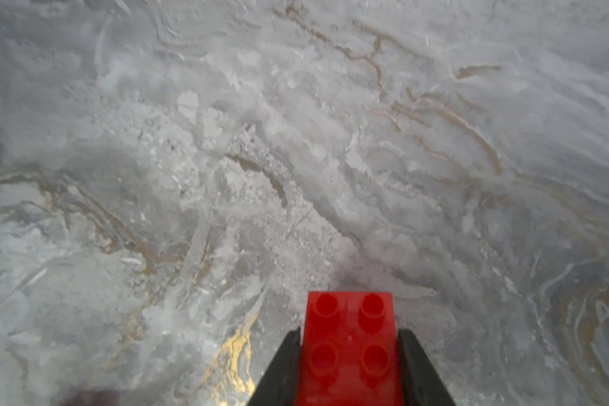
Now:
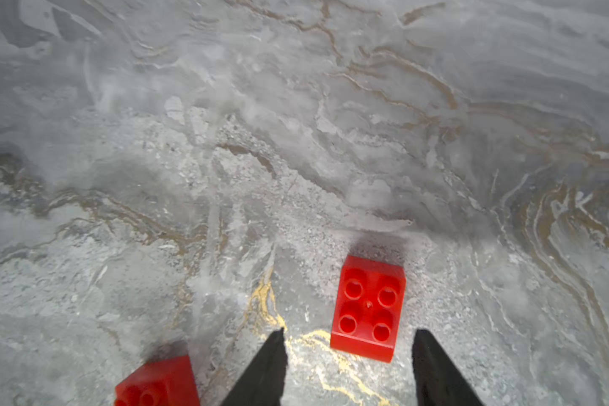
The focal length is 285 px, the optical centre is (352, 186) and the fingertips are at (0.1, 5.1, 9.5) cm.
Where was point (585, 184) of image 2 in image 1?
out of view
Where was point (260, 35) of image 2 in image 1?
[303, 53]
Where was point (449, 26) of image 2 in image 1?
[502, 90]
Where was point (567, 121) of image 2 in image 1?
out of view
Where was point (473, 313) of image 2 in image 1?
out of view
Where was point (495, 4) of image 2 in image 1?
[551, 81]
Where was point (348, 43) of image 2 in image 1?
[396, 82]
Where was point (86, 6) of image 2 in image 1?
out of view
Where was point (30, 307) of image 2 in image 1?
out of view
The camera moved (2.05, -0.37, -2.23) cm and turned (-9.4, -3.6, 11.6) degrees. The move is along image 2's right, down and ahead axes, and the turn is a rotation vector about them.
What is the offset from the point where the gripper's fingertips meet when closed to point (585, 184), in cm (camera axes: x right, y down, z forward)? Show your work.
Match in image 1: out of view, so can't triangulate
Depth by eye ≈ 14.6 cm
Right of the camera = (x - centre x) × depth / focal length = (585 - 352) × 14.6 / 285 = 11.9 cm
Down from the camera = (y - centre y) × depth / focal length = (184 - 186) × 14.6 / 285 = -0.1 cm
Offset = (right, down, depth) - fingertips = (11.9, -0.1, 14.6) - (0.1, 5.1, 9.5) = (11.8, -5.2, 5.1) cm
Between the fingers? no
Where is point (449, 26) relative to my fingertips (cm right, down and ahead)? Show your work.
Match in image 1: (502, 90)
Lens distortion: small
Corrected for the turn = (502, 90) rotated by (9.4, 3.6, -11.6) degrees = (509, -5)
Parallax in x = 509 - 449 = 60 px
Pixels from centre = 509 - 352 = 157 px
Depth = (focal length × move right - pixels from centre × move ahead) / parallax = (285 × 2.05 - 157 × (-2.23)) / 60 = (584.25 - (-350.11)) / 60 = 934.36 / 60 = 15.6 cm
Right of the camera ≈ 5.3 cm
Down from the camera ≈ -8.2 cm
Offset = (right, down, depth) - fingertips = (5.3, -8.2, 15.6) - (0.1, 5.1, 9.5) = (5.2, -13.3, 6.1) cm
Between the fingers? no
